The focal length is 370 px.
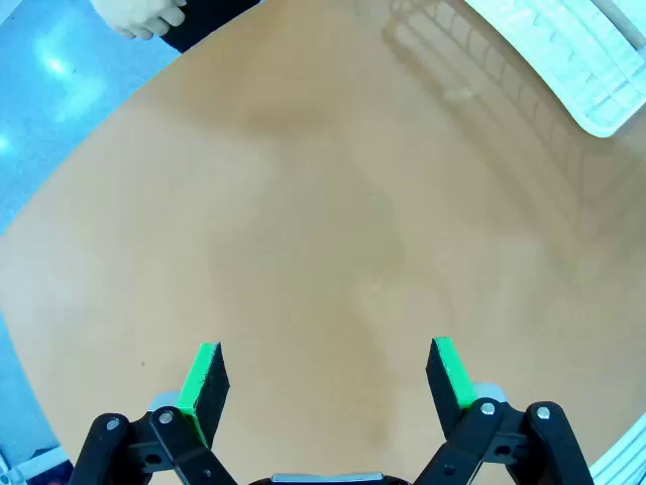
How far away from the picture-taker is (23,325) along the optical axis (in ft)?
1.08

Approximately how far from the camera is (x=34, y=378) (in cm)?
32.3

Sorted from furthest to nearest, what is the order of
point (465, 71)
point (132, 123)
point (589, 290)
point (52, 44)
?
point (52, 44) > point (132, 123) > point (465, 71) > point (589, 290)

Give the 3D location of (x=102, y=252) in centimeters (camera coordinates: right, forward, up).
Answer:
(-22.0, 32.3, -0.4)

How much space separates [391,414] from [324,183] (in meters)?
0.20

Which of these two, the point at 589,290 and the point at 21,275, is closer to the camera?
the point at 589,290

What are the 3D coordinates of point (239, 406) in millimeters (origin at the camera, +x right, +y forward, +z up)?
(-71, 291, -136)

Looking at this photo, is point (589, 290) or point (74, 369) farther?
point (74, 369)

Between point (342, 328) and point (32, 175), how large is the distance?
65.24 inches

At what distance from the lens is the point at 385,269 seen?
289mm

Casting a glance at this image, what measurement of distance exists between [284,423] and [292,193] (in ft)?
0.64

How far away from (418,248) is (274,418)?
186 millimetres

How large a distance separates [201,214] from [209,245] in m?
0.03

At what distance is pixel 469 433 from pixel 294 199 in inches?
9.78

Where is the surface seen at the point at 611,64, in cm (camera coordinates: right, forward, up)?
(31.7, 27.3, 20.1)

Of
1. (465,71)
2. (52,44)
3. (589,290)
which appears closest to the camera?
(589,290)

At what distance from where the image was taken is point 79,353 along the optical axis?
0.32 metres

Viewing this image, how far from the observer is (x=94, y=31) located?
1.29 metres

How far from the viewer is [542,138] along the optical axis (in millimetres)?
282

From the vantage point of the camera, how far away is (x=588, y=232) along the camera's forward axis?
0.880 feet

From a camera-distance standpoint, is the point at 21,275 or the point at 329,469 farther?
the point at 21,275

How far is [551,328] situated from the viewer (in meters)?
0.27

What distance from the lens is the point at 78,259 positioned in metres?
0.33
